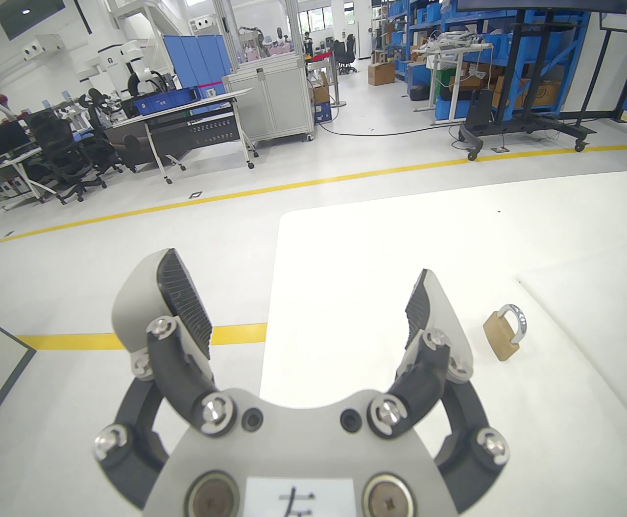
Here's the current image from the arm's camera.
Estimate, in the real 3D scene, the distance from the surface at x=482, y=57 to the surface at x=508, y=378. In metres, please. Reply in plain English. -> The straight-line distance between the surface at x=482, y=57 and the surface at x=508, y=378 is 3.56 m.
How much greater is the camera distance to the surface at x=482, y=57 than to the surface at x=508, y=378 (metres)? Reply in plain English. -> Relative to the camera, the surface at x=482, y=57 is deeper than the surface at x=508, y=378 by 2.09 m.
Could you tell me how far apart the surface at x=305, y=358 and the surface at x=390, y=159 really are (metres)? Reply in plain English. -> The Euclidean distance from the surface at x=305, y=358 to the surface at x=390, y=159 measures 2.34 m.
What's the distance to the surface at x=390, y=159 from the camera position (metres)? Reply in plain English. -> From where the picture was taken, the surface at x=390, y=159 is about 2.21 m away.
How far off is the surface at x=305, y=358 from whoever took this picture (metres)? Reply in plain English. -> The camera sees the surface at x=305, y=358 at a depth of 0.29 m.
